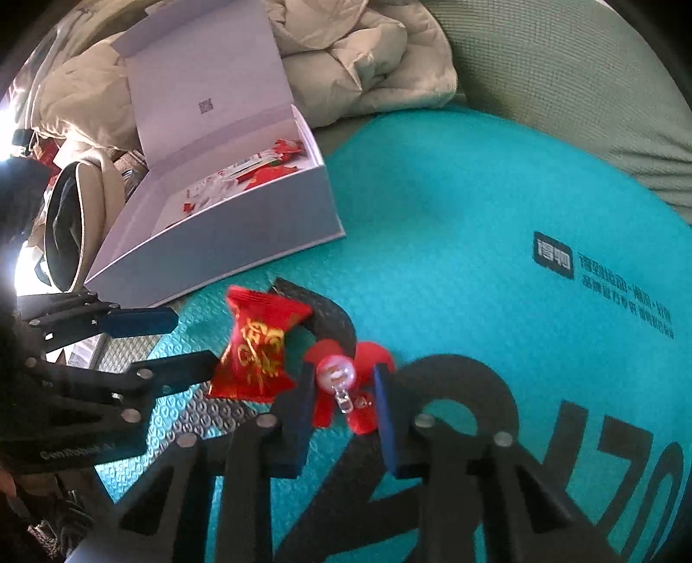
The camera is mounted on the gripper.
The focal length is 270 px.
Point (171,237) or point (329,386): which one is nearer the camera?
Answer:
point (329,386)
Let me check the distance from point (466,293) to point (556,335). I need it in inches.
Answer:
about 2.6 inches
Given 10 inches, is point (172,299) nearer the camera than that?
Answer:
yep
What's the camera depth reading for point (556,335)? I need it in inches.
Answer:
about 4.8 inches
